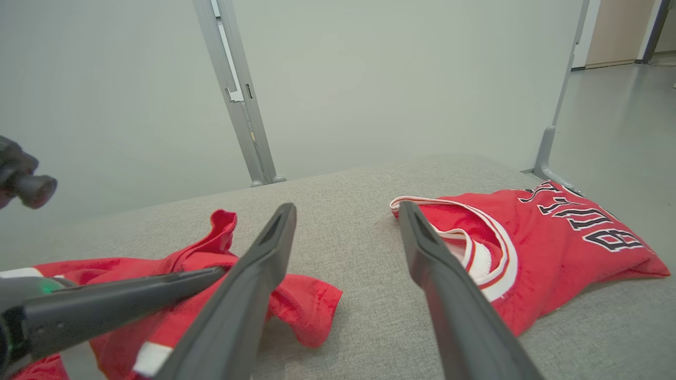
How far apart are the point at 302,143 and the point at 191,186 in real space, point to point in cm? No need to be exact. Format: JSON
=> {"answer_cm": 34}
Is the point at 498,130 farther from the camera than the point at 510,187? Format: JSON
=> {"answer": true}
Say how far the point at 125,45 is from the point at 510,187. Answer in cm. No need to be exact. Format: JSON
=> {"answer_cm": 81}
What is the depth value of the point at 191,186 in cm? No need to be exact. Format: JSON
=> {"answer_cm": 74}
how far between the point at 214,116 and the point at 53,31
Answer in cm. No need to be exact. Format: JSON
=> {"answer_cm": 37}
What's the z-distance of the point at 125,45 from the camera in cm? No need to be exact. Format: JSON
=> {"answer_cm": 56}
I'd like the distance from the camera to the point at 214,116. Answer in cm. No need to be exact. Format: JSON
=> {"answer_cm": 67}
